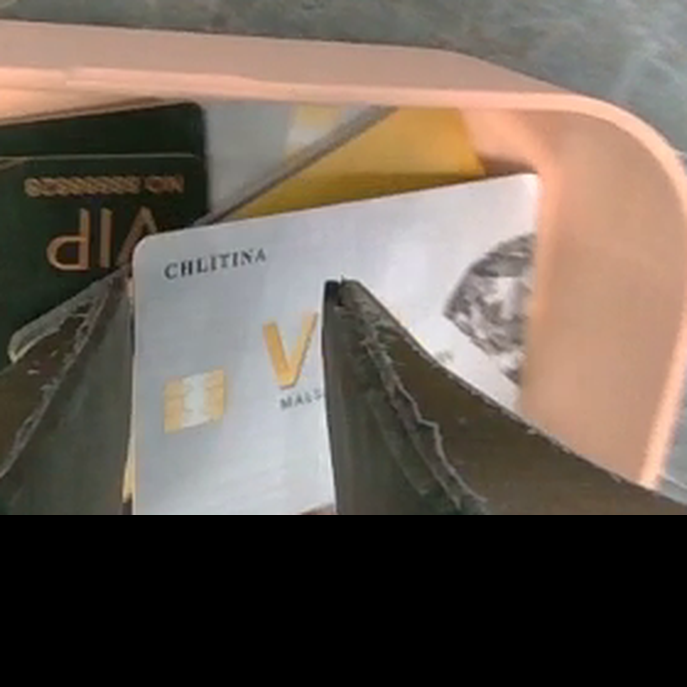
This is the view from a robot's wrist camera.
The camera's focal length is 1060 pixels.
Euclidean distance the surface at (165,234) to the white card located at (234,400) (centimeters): 3.4
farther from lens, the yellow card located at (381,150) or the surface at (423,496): yellow card located at (381,150)
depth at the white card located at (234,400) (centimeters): 18.0
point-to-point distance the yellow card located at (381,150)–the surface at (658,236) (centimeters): 4.8
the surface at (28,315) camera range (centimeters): 16.8
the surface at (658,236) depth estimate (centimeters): 18.2
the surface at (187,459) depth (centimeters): 17.8
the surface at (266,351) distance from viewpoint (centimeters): 18.0
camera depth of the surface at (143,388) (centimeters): 16.8
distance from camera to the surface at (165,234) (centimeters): 16.3
